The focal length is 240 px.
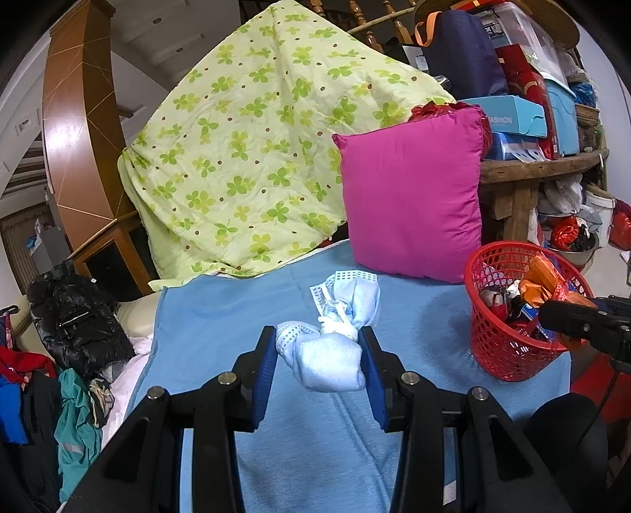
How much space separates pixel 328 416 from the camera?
1.038 feet

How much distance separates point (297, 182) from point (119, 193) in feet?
2.932

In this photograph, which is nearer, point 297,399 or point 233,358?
point 297,399

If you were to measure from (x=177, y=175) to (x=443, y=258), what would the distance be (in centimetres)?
111.6

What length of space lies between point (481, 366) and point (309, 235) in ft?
2.688

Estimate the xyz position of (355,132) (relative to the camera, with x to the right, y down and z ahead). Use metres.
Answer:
(0.132, -0.454, 0.696)

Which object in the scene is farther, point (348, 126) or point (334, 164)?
point (334, 164)

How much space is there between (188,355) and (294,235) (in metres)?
0.634

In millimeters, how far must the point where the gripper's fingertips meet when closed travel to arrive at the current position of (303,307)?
463

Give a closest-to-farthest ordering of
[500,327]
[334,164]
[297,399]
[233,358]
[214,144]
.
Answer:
1. [500,327]
2. [297,399]
3. [233,358]
4. [334,164]
5. [214,144]

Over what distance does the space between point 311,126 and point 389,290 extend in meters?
0.657

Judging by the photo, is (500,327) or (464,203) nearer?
(500,327)

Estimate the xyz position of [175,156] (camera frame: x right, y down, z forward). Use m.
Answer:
(-0.665, -0.540, 0.918)

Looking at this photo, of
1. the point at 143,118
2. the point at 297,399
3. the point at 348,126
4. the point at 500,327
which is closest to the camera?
the point at 500,327

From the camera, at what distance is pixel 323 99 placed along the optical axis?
0.695 metres

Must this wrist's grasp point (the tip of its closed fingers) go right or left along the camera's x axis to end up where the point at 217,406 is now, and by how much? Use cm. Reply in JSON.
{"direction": "left", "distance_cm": 3.1}

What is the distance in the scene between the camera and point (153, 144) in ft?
2.882

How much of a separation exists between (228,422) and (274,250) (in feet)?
3.083

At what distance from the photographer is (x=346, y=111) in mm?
673

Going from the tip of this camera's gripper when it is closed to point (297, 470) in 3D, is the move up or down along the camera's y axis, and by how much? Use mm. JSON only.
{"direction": "down", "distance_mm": 237}

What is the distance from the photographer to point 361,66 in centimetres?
60.3

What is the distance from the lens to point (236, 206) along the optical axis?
1.027 meters

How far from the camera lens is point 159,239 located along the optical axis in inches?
39.75

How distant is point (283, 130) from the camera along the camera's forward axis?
3.163 feet

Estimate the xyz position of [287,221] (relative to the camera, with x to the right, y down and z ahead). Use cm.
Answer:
(-11.7, -20.9, 102.0)

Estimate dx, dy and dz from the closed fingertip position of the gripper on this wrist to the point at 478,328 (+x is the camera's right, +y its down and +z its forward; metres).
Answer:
(0.235, 0.048, 0.153)

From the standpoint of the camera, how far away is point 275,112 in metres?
0.933
